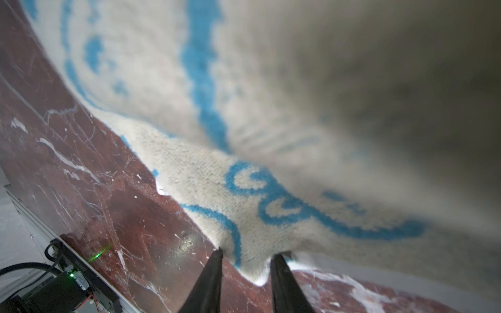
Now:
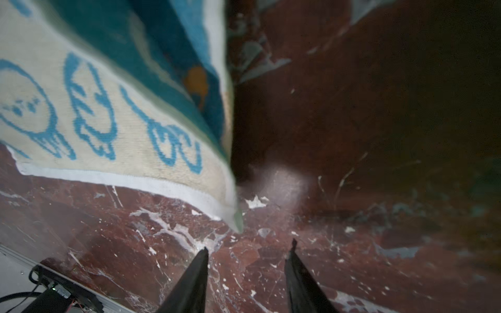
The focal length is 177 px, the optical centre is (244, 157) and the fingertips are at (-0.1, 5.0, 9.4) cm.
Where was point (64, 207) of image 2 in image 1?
[154, 207]
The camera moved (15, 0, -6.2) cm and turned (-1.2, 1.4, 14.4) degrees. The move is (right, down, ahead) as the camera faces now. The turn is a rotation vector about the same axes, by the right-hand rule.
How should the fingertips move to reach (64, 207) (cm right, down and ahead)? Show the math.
Same point in image 1: (154, 207)
Lens distortion: small
Without the rotation = (154, 207) rotated by (1.2, -1.4, -14.4) degrees = (164, 225)
Disparity in x = 164 - 64 = 100 px
Pixels from centre = 164 - 244 = -80 px
Depth = (focal length * move right - pixels from centre * move ahead) / disparity = (177 * 15 - (-80) * (-6.2)) / 100 = (2655 - 496) / 100 = 2159 / 100 = 21.6 cm
Right of the camera ≈ -22.1 cm
Down from the camera ≈ 5.7 cm
From the fingertips = (right, down, depth) - fingertips = (-22.1, 5.7, 21.6) - (-0.1, 5.0, 9.4) = (-22.0, 0.7, 12.2) cm
Between the fingers? no
